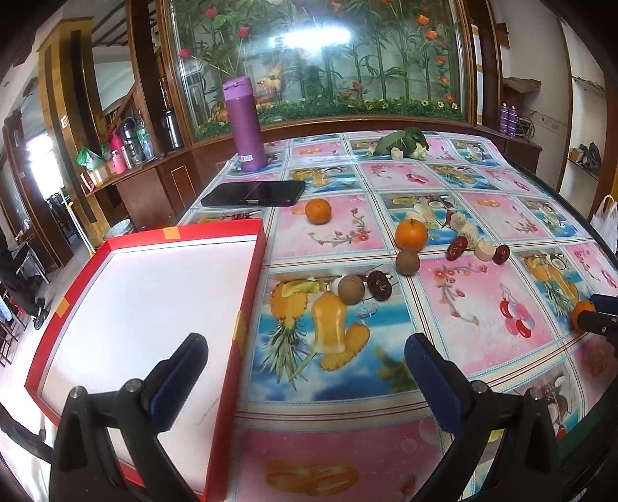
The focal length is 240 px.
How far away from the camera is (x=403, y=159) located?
45.4cm

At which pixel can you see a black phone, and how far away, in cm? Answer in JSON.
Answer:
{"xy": [253, 193], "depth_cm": 36.0}

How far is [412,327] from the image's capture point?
167 mm

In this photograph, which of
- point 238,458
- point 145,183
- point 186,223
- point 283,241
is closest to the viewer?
point 238,458

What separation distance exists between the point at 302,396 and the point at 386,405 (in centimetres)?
5.5

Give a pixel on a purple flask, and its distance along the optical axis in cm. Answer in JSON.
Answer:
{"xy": [244, 128], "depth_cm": 43.0}

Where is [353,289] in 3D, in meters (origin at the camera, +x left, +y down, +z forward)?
(-0.038, 0.018, 0.184)

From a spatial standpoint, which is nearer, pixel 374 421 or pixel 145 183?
pixel 374 421

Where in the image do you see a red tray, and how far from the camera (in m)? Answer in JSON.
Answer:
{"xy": [247, 294], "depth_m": 0.185}

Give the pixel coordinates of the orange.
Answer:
[581, 307]

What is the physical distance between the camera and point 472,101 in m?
0.923

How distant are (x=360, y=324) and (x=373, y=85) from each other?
4.719 feet

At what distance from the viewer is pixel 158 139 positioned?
1.159m

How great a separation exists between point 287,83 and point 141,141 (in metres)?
1.071

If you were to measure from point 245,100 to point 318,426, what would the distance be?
0.532m

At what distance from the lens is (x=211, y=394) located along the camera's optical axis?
0.461ft

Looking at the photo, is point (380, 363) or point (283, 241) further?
point (283, 241)

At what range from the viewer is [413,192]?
12.75 inches

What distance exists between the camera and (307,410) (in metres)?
0.132

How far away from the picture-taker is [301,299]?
205 mm

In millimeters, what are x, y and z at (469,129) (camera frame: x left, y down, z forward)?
(-1008, -836, 1016)
